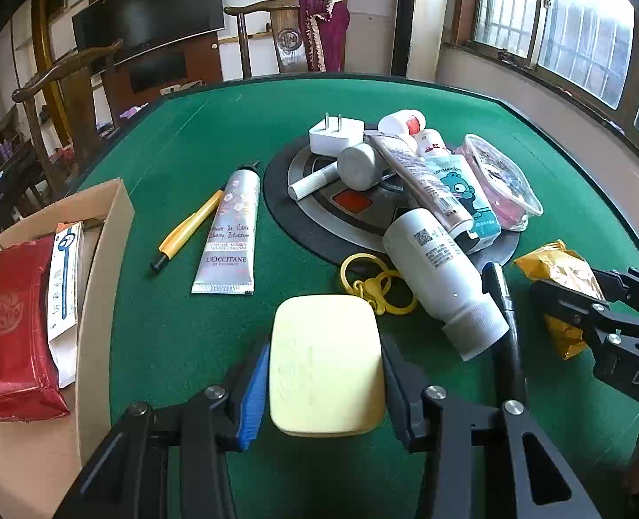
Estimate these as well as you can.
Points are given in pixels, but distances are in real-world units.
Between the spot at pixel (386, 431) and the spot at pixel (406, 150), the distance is 18 centimetres.
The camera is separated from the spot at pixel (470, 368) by 12 centimetres.
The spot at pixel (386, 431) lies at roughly 10 centimetres from the camera.
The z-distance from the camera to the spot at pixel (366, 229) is 18 centimetres.
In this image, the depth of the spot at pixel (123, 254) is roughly 16 centimetres.
